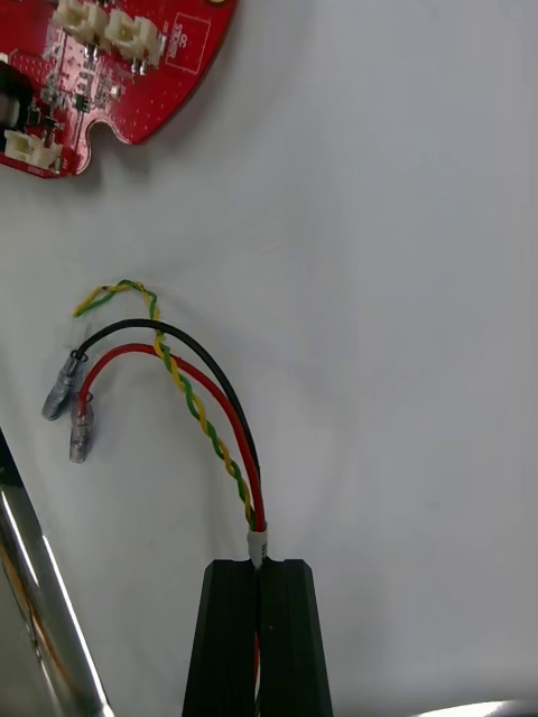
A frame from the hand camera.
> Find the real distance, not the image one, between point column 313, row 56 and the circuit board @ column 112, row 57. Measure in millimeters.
44 millimeters
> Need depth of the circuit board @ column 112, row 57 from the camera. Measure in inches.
4 inches
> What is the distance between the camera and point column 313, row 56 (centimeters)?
10 centimeters
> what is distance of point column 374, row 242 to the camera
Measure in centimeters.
11 centimeters
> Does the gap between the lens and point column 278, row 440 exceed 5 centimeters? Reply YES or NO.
YES
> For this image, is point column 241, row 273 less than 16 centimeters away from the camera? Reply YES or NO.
YES
